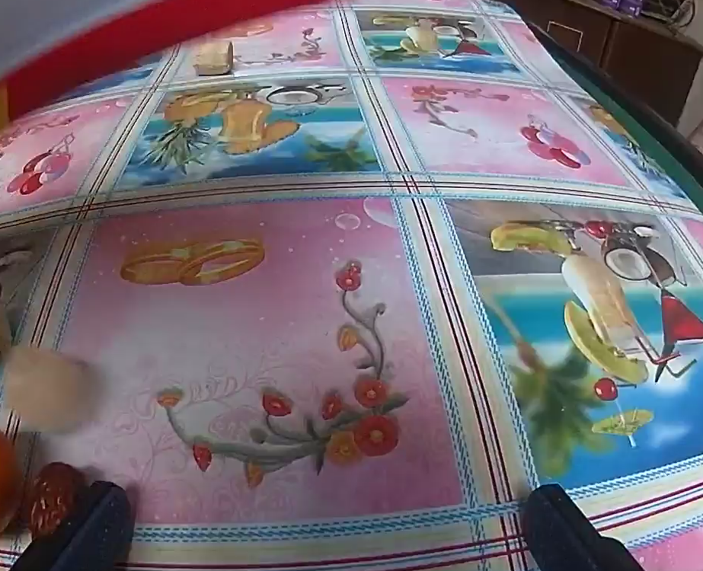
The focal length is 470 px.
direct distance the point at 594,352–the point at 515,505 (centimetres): 6.5
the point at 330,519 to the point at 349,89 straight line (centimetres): 25.5
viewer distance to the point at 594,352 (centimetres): 14.5
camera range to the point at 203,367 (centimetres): 13.3
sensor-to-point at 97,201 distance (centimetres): 19.1
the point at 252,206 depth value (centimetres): 18.8
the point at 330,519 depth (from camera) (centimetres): 10.4
